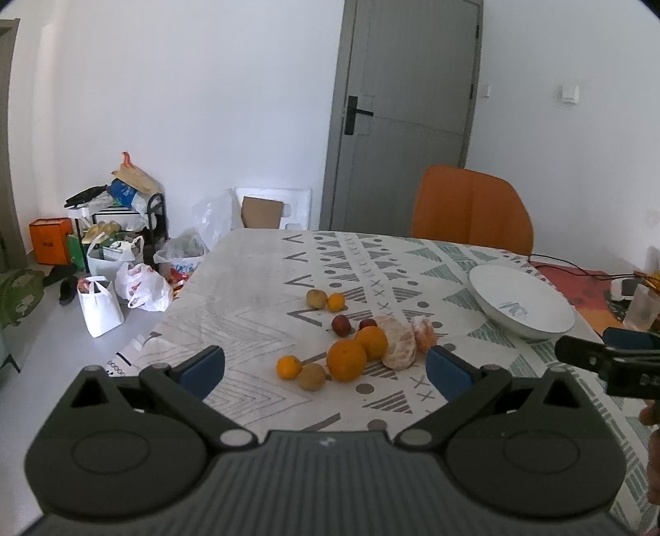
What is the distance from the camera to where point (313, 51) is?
1.403 metres

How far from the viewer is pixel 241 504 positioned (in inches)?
1.56

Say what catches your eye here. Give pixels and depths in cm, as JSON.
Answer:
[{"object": "table", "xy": [247, 288], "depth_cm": 43.4}, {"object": "door", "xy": [406, 111], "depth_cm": 160.3}, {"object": "chair", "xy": [470, 208], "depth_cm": 93.9}, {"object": "bowl", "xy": [520, 300], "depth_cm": 47.5}, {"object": "fruits", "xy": [354, 342], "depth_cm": 31.0}]

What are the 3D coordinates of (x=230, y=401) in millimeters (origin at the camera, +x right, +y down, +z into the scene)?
(-91, 117, 261)

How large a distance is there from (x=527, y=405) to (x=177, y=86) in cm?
202.4

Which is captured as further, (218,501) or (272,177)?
(272,177)

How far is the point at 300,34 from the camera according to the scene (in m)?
1.343

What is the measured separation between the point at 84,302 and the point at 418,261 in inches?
56.18

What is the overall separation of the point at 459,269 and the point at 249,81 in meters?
1.587

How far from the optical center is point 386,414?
27.0 centimetres

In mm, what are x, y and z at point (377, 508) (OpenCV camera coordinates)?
(8, 39, 40)

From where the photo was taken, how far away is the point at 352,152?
5.605 ft

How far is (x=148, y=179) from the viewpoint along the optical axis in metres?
1.583

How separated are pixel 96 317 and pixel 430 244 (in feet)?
4.750

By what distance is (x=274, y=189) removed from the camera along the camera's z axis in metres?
1.776

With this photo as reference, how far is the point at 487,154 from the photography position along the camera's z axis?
1513mm

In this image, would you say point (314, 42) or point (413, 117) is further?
point (413, 117)
